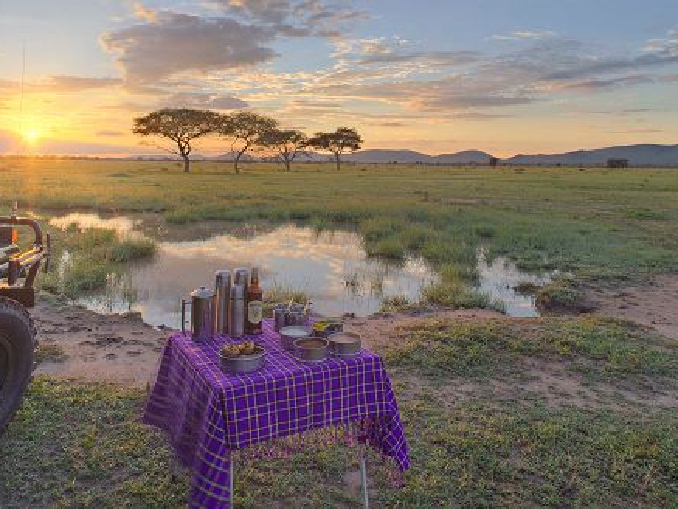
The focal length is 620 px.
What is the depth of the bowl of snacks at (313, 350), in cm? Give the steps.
Edges: (293, 349), (329, 349)
Actual span ≈ 18.7 cm
Apparent span = 329 - 293 = 36 px
Depth = focal length × actual span / apparent span = 620 × 18.7 / 36 = 322.1 cm
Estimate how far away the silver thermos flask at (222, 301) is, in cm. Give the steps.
Edges: (222, 269), (222, 334)
Actual span ≈ 38.3 cm
Apparent span = 334 - 269 = 65 px
Depth = focal length × actual span / apparent span = 620 × 38.3 / 65 = 365.3 cm
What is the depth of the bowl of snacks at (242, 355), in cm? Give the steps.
Edges: (219, 357), (264, 357)
Actual span ≈ 22.7 cm
Apparent span = 264 - 219 = 45 px
Depth = focal length × actual span / apparent span = 620 × 22.7 / 45 = 312.8 cm
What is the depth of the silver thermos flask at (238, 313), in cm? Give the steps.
Edges: (239, 284), (237, 337)
Actual span ≈ 31.0 cm
Apparent span = √((239 - 237)² + (337 - 284)²) = 53 px
Depth = focal length × actual span / apparent span = 620 × 31.0 / 53 = 362.6 cm
